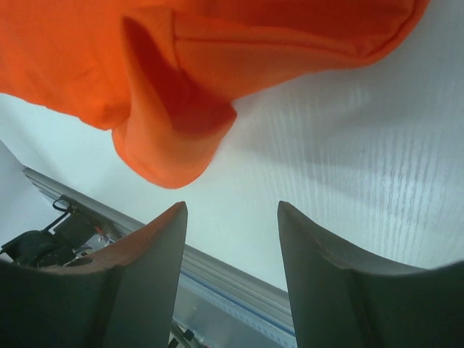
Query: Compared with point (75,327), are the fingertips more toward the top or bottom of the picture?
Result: top
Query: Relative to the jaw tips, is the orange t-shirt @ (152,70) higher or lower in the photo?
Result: higher
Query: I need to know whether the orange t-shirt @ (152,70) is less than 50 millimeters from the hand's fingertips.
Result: no
